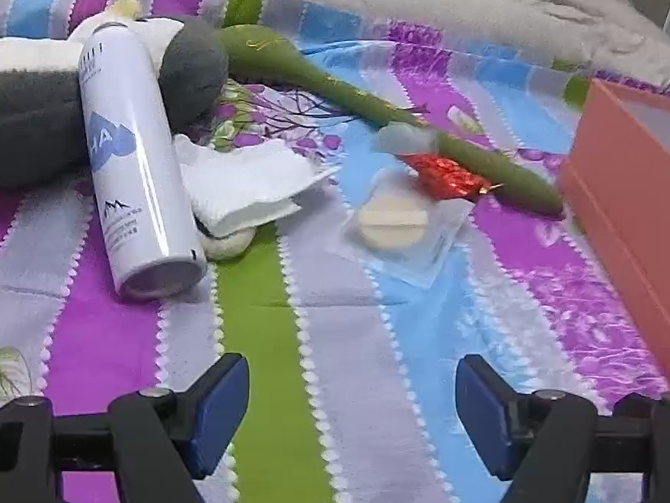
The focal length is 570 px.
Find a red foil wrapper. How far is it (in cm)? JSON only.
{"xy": [441, 176], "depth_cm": 48.2}
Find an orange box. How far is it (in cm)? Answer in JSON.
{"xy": [661, 180], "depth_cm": 37.8}
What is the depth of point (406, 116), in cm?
56.6
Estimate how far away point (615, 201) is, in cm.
44.7
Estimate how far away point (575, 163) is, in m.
0.535
